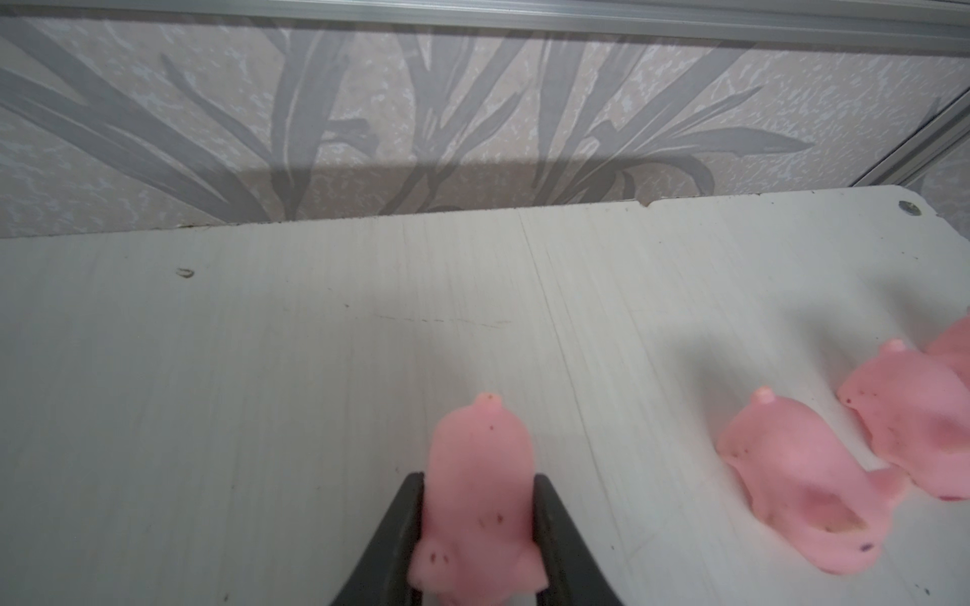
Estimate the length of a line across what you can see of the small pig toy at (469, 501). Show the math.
Real span ≈ 2.6 cm
Endpoints: (422, 507), (532, 494)
Span in the image = √((532 − 422)² + (507 − 494)²) = 111 px
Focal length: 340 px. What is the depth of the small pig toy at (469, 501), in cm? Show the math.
Distance = focal length × real span / span in the image = 340 × 2.6 / 111 = 8.0 cm
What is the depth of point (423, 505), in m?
0.08
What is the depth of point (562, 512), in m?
0.08
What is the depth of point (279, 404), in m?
0.11
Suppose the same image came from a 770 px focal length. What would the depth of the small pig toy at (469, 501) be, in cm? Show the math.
Distance = focal length × real span / span in the image = 770 × 2.6 / 111 = 18.0 cm
